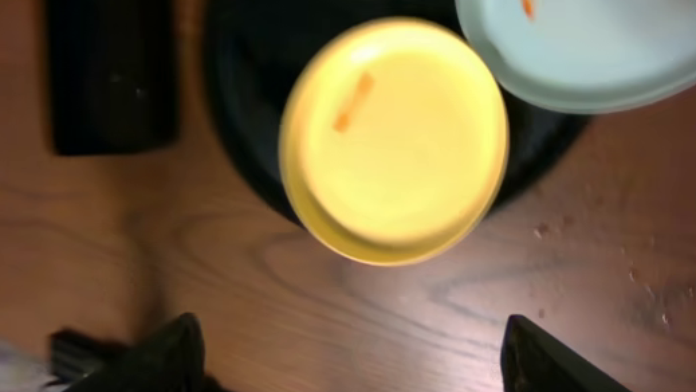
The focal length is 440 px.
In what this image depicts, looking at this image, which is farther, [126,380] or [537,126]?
[537,126]

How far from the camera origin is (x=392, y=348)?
0.383 m

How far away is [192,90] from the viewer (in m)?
0.463

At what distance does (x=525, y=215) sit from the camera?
323 mm

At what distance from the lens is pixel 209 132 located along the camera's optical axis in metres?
0.457

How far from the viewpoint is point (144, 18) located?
1.574 feet

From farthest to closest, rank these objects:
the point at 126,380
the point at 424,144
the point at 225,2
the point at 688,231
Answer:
1. the point at 225,2
2. the point at 424,144
3. the point at 688,231
4. the point at 126,380

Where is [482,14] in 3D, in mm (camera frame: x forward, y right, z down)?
(311, 97, -131)

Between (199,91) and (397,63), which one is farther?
(199,91)

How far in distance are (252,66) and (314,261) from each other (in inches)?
7.72

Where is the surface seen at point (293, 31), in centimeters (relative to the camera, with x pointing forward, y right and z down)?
(39.6, -5.0, -15.0)

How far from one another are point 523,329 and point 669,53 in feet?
0.834

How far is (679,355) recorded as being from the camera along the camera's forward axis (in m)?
0.287

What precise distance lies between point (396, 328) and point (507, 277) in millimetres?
107

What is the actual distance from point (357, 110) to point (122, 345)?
442 millimetres

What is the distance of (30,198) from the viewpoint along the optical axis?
2.059 ft

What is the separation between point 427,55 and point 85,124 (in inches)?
17.65

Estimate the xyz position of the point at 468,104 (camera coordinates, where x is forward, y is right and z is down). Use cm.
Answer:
(32.6, 9.1, -6.9)

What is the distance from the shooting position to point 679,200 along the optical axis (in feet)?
0.914

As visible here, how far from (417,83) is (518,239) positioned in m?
0.143

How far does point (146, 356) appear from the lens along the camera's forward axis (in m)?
0.072

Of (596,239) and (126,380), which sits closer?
(126,380)

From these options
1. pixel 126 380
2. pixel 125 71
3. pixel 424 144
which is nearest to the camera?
pixel 126 380
